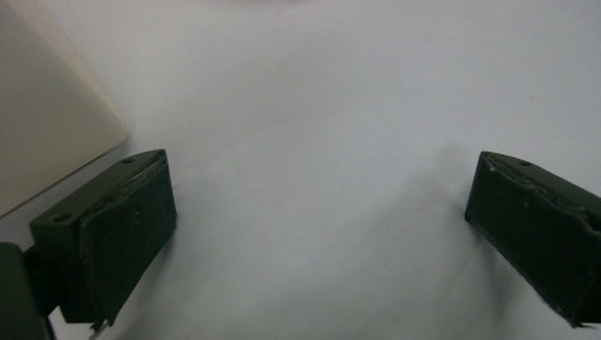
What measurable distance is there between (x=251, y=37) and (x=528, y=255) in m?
0.118

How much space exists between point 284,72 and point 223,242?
0.223 feet

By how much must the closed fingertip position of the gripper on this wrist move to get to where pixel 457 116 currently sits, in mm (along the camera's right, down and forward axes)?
(49, -22, 3)

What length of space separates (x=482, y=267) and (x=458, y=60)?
0.082m

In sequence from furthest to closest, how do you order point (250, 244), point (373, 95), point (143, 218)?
point (373, 95), point (250, 244), point (143, 218)

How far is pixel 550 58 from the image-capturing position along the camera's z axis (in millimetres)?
127

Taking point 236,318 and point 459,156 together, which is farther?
point 459,156

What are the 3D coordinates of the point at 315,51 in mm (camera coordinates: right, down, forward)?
(6, -48, 125)

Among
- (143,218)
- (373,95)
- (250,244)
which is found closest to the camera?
(143,218)

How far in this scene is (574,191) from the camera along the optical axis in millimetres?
64

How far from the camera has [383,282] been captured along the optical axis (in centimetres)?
9.0

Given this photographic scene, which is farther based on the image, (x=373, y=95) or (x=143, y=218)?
(x=373, y=95)

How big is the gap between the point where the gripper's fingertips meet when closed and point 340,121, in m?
0.020

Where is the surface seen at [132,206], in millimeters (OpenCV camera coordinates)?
(-37, 8, 67)

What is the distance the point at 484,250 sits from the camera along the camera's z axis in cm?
9.5

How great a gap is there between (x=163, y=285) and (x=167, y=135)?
50 mm

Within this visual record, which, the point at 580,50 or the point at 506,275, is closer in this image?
the point at 506,275

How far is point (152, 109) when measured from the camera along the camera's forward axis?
0.366ft

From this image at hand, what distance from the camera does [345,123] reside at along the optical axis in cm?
11.2

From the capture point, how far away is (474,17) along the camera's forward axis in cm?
13.5

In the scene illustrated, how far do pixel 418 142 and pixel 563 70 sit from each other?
74 millimetres

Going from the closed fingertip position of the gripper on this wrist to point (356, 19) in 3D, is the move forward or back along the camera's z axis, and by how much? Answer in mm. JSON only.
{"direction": "forward", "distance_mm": 21}

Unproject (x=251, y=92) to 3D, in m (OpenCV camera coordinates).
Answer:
(-0.018, -0.029, 0.116)

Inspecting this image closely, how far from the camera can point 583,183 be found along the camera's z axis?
0.105 m

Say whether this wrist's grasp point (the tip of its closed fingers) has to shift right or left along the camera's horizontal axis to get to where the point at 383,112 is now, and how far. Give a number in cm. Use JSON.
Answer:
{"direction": "right", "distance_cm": 2.1}

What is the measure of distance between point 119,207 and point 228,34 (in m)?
0.091

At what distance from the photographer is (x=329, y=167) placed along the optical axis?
0.105 m
